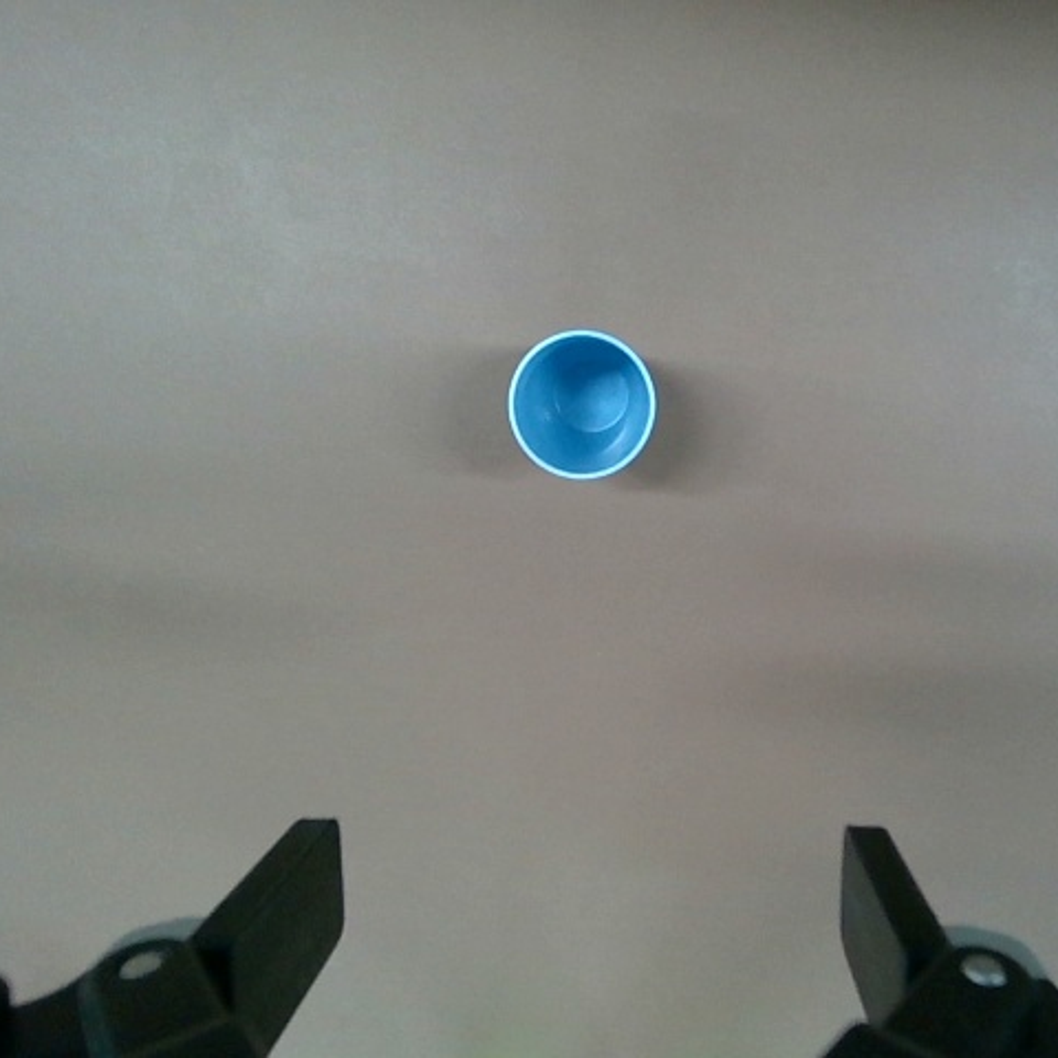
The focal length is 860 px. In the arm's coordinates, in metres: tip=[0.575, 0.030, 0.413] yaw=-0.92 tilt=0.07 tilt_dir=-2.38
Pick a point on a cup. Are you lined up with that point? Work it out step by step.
Cup: pixel (578, 391)
Where the gripper would land: (628, 509)
Error right in the picture ≈ -0.031 m
Error up in the picture ≈ 0.078 m
Picture right, in the arm's axes = (cos(yaw), sin(yaw)) = (cos(-0.92), sin(-0.92)) = (0.606, -0.796)
Picture up, in the arm's axes = (-sin(yaw), cos(yaw)) = (0.796, 0.606)
Move = error right * picture right + error up * picture up = -0.031 * (0.606, -0.796) + 0.078 * (0.796, 0.606) = (0.043, 0.072) m
New position = tip + move = (0.575, 0.030) + (0.043, 0.072) = (0.618, 0.102) m
Length of the move = sqrt(0.043^2 + 0.072^2) = 0.084 m
Lined up (within 0.02 m)? 0.084 >= 0.02, so no
